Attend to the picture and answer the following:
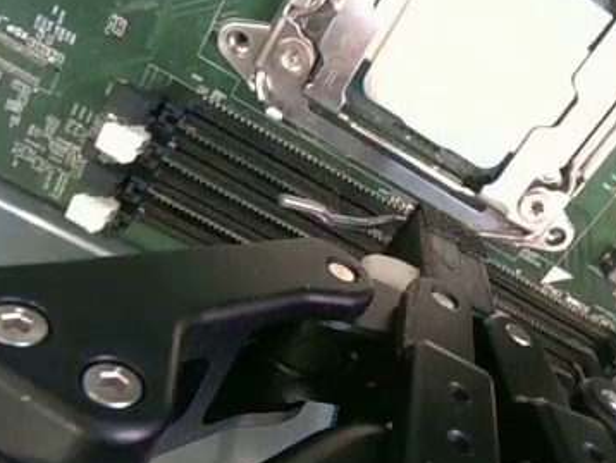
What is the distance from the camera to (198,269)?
0.328ft

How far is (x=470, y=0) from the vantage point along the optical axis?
0.148m

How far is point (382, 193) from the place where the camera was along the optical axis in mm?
178

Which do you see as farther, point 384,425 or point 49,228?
point 49,228

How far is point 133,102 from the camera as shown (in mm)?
158

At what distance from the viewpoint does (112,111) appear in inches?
6.39

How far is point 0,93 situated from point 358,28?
9.0cm

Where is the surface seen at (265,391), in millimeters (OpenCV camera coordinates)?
(-7, 26, 111)

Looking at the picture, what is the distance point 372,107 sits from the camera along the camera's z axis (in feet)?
0.538

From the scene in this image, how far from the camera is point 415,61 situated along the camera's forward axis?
155 mm

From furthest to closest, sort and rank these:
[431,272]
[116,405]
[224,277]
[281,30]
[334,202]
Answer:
[334,202]
[281,30]
[431,272]
[224,277]
[116,405]

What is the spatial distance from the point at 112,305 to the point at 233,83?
9.7 centimetres

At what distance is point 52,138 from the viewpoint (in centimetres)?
18.2

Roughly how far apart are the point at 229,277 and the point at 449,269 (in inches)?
2.22

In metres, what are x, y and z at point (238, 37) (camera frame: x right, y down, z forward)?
(-0.016, -0.045, 0.167)

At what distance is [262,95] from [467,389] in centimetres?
9.7

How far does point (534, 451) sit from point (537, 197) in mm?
88

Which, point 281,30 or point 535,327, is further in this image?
point 535,327

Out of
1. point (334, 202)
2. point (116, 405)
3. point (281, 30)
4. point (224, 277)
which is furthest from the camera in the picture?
point (334, 202)

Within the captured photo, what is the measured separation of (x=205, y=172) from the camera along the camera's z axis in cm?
17.8

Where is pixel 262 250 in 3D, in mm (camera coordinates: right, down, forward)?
(-7, 3, 111)

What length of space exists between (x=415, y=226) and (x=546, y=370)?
0.048 metres
